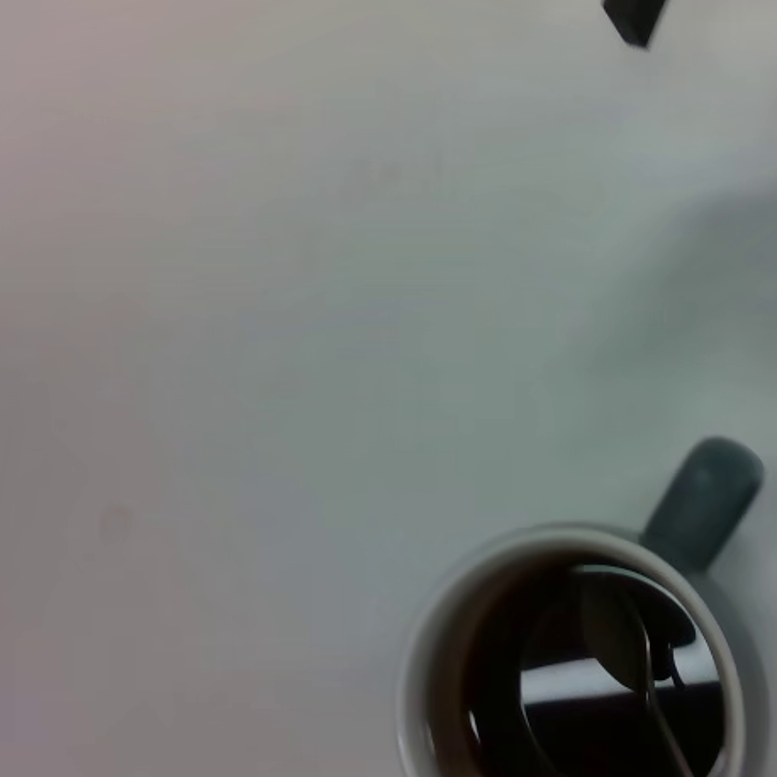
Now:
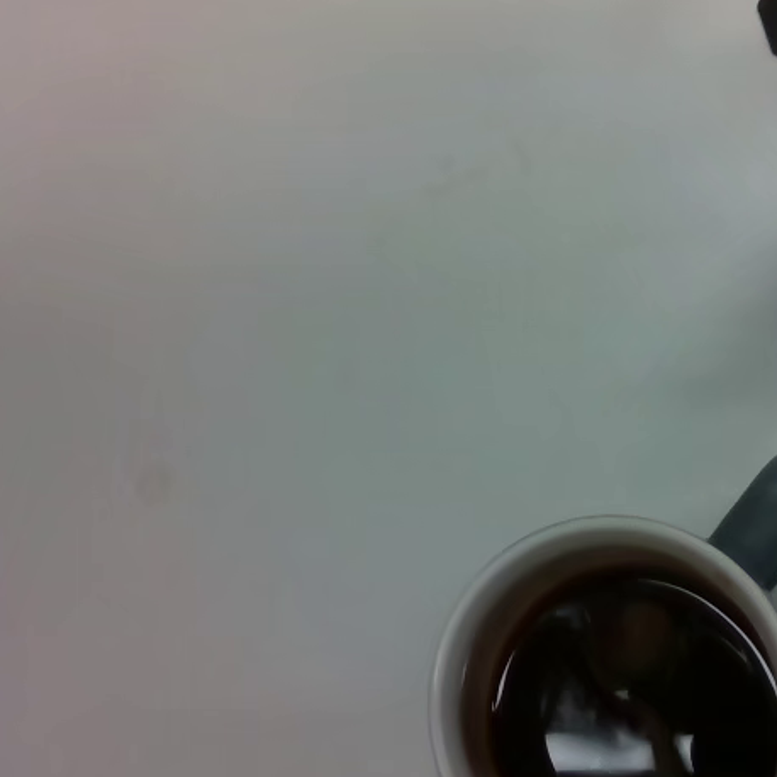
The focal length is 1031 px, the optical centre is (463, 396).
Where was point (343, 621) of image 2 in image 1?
[315, 632]
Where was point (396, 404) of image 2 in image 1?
[340, 415]
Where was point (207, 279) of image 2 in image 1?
[141, 310]
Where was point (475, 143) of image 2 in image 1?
[387, 145]
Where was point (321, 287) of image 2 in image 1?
[253, 307]
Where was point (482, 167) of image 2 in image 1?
[396, 169]
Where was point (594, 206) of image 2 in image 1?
[509, 197]
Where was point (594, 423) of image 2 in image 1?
[532, 413]
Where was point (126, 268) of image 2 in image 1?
[59, 309]
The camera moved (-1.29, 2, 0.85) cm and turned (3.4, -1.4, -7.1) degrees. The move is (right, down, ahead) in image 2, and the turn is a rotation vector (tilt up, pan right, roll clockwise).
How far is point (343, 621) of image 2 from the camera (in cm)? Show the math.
Same point in image 1: (315, 632)
Lens distortion: small
Corrected for the turn = (315, 632) rotated by (-3.4, 1.4, 7.1) degrees = (306, 677)
Parallax in y = 677 - 621 = 56 px
Pixels from centre = 677 - 396 = 281 px
Depth = (focal length · move down - pixels from centre · move ahead) / parallax = (1031 · 2 - 281 · 0.85) / 56 = (2062 - 238.85) / 56 = 1823.15 / 56 = 32.6 cm
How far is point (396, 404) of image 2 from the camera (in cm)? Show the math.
Same point in image 1: (340, 415)
Lens distortion: small
Corrected for the turn = (340, 415) rotated by (-3.4, 1.4, 7.1) degrees = (360, 462)
Parallax in y = 462 - 404 = 58 px
Pixels from centre = 462 - 396 = 66 px
Depth = (focal length · move down - pixels from centre · move ahead) / parallax = (1031 · 2 - 66 · 0.85) / 58 = (2062 - 56.1) / 58 = 2005.9 / 58 = 34.6 cm
